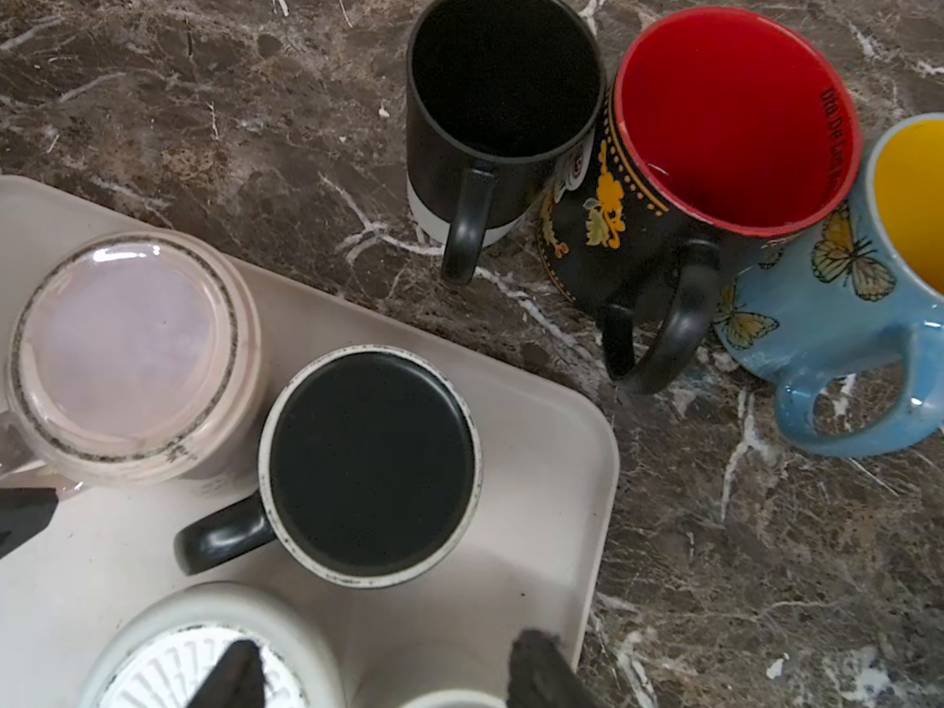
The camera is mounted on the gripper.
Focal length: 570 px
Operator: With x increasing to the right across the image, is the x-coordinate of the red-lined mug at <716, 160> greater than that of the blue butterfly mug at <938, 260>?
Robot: no
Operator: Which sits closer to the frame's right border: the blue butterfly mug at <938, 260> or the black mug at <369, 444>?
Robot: the blue butterfly mug
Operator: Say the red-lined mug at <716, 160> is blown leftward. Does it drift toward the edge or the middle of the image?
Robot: the middle
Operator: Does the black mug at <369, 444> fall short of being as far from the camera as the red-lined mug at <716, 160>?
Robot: yes
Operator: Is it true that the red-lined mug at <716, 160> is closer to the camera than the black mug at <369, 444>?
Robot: no
